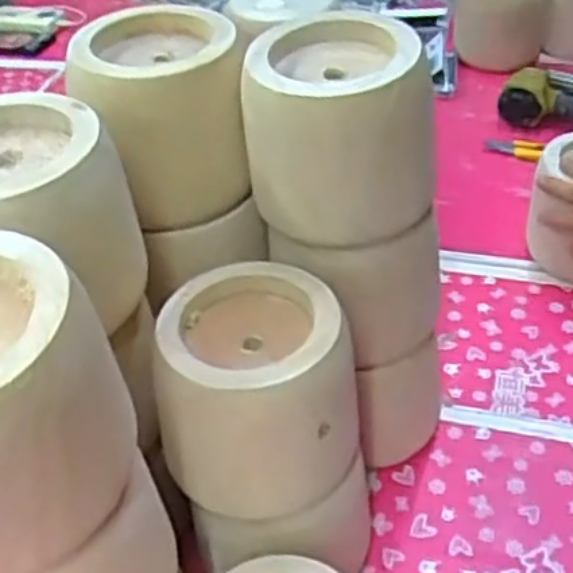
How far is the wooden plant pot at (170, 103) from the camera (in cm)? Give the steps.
Opposite edges: (158, 4), (158, 232)
True size: about 17.3 cm
Size in pixels = 232 - 4 = 228 px
Focal length: about 850 px
Distance = focal length * true size / size in pixels = 850 * 17.3 / 228 = 64.5 cm
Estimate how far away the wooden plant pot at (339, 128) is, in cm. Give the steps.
Opposite edges: (339, 11), (339, 247)
True size: about 17.0 cm
Size in pixels = 247 - 11 = 236 px
Distance = focal length * true size / size in pixels = 850 * 17.0 / 236 = 61.2 cm
